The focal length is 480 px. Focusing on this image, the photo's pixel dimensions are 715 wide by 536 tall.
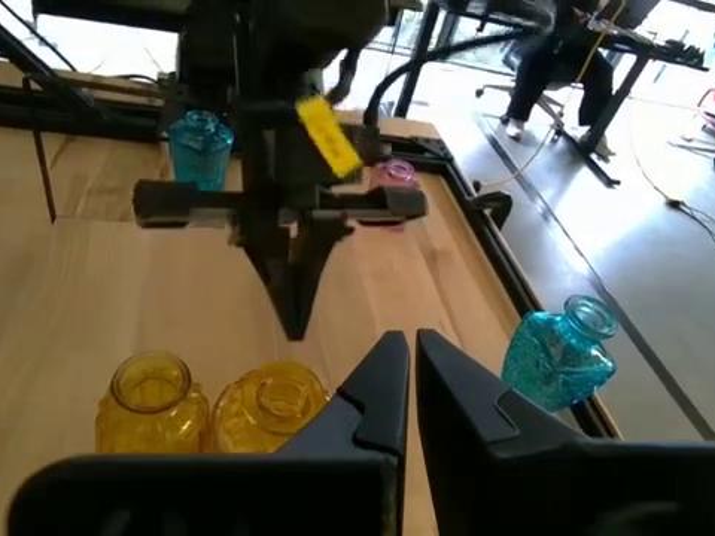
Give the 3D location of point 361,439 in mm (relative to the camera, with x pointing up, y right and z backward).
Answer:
(-21, 0, -61)

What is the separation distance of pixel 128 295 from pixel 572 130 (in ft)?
12.001

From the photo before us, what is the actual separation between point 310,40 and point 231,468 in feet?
0.835

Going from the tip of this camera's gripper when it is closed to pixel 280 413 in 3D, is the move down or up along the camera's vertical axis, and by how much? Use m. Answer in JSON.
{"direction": "down", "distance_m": 0.055}

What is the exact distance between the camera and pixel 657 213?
9.599ft

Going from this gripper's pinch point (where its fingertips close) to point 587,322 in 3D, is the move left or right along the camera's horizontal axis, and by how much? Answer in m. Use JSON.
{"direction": "right", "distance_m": 0.181}

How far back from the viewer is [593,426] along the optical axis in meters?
0.464

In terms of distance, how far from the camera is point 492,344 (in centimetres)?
53.2

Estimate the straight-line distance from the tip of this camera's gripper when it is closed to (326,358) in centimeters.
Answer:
36.4

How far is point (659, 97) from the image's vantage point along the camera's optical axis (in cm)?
424.4

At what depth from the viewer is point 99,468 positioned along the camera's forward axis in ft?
0.117

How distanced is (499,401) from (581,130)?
12.608ft

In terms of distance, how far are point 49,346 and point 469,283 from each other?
440 mm

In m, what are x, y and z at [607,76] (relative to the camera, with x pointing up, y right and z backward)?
(1.226, 1.599, -3.078)

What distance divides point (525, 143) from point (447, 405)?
137.12 inches

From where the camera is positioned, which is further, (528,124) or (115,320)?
(528,124)

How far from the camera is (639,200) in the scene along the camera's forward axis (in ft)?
9.876

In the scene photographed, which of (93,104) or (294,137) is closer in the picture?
(294,137)

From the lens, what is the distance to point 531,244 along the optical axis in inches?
92.48

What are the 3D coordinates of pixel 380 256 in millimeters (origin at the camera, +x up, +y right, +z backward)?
(14, 29, -600)

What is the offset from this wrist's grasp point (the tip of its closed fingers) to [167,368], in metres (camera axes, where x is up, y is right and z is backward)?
(-0.033, -0.109, -0.140)

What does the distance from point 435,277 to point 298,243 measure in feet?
1.022

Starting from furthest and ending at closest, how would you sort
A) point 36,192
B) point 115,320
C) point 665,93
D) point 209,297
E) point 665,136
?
point 665,93 > point 665,136 > point 36,192 > point 209,297 > point 115,320

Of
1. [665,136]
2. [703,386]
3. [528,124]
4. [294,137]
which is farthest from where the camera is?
[665,136]

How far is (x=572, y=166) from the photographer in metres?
3.150

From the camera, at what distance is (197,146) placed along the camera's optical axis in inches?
21.60
